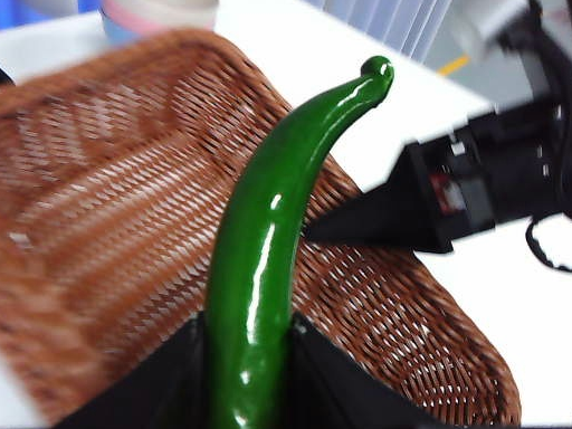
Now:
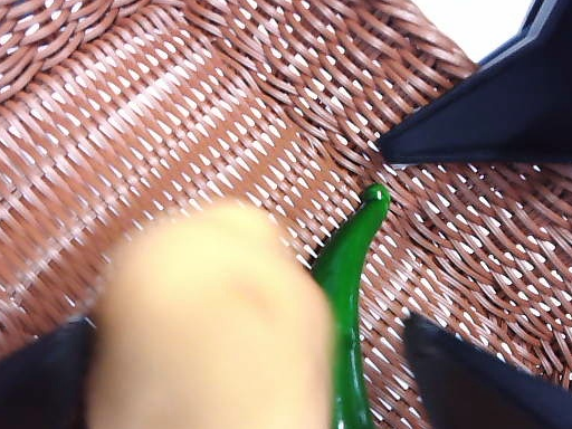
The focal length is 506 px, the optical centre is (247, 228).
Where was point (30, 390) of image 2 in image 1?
on the gripper
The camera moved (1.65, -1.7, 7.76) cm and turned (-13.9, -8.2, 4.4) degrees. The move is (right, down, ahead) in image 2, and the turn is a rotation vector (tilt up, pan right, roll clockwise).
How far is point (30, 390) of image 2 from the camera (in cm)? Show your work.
In image 1: it moves with the camera, so can't triangulate
Depth ≈ 9.4 cm
